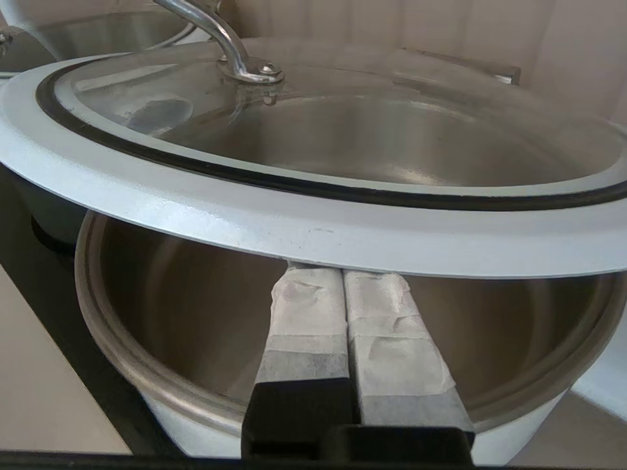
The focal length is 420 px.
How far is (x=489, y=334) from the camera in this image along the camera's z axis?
0.953ft

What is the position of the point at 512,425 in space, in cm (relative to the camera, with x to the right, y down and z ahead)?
(7.9, 7.6, 16.7)

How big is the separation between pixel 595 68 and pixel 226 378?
1.282 ft

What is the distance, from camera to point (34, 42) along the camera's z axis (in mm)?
558

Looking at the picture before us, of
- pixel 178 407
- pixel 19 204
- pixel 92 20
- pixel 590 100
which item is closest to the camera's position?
pixel 178 407

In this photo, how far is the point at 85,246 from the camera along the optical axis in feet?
0.800

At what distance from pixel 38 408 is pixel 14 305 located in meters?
0.122

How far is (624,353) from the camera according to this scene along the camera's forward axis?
203mm

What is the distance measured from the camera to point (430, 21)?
44.2cm

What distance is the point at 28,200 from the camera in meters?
0.486

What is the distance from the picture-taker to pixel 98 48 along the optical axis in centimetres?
61.8

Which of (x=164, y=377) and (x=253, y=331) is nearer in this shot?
(x=164, y=377)

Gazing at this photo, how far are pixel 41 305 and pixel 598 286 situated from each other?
41.3 centimetres

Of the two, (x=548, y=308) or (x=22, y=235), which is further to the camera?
(x=22, y=235)

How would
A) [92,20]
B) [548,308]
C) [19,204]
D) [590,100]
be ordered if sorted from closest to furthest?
[548,308] → [590,100] → [19,204] → [92,20]

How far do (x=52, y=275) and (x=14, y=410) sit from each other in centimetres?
13.8

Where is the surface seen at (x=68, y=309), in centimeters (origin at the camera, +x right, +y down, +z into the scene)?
(-21.4, 6.5, 36.0)

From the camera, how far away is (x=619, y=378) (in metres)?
0.199

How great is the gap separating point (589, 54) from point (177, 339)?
0.403 m

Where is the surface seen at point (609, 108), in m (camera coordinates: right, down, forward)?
(0.256, -0.109, 0.368)

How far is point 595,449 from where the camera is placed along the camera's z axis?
25.8cm

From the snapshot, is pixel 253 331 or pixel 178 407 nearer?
pixel 178 407

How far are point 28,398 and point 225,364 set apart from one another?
5.77 inches
